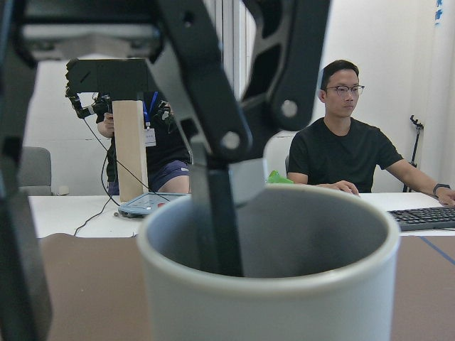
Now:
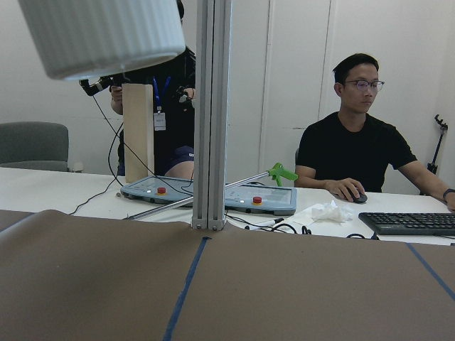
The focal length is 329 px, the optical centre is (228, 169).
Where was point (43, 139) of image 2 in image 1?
[24, 164]
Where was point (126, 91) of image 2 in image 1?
[116, 108]
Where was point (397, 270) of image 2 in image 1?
[419, 262]
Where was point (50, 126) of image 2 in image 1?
[31, 151]
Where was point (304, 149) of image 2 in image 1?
[295, 156]
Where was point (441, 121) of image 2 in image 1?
[416, 121]
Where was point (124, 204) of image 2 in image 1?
[124, 223]
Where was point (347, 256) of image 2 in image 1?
hidden
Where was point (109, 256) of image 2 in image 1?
[132, 274]
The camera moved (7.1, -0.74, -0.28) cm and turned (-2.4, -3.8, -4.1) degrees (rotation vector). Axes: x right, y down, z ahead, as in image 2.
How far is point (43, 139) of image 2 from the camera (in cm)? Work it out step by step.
In image 1: (24, 164)
Lens distortion: small
With the camera's turn undone = (24, 164) rotated by (2.4, 3.8, 4.1) degrees = (54, 137)
Shift in x = 54 − 43 = 11 px
Pixels from centre = 54 − 228 = -174 px
Depth = (focal length × move right − pixels from centre × move ahead) ÷ shift = (329 × 7.1 − (-174) × (-0.28)) ÷ 11 = (2335.9 − 48.72) ÷ 11 = 2287.18 ÷ 11 = 207.9 cm
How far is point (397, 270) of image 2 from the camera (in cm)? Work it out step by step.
In image 1: (419, 262)
Lens distortion: small
With the camera's turn undone = (419, 262) rotated by (2.4, 3.8, 4.1) degrees = (440, 265)
Shift in x = 440 − 397 = 43 px
Pixels from centre = 440 − 228 = 212 px
Depth = (focal length × move right − pixels from centre × move ahead) ÷ shift = (329 × 7.1 − 212 × (-0.28)) ÷ 43 = (2335.9 − (-59.36)) ÷ 43 = 2395.26 ÷ 43 = 55.7 cm
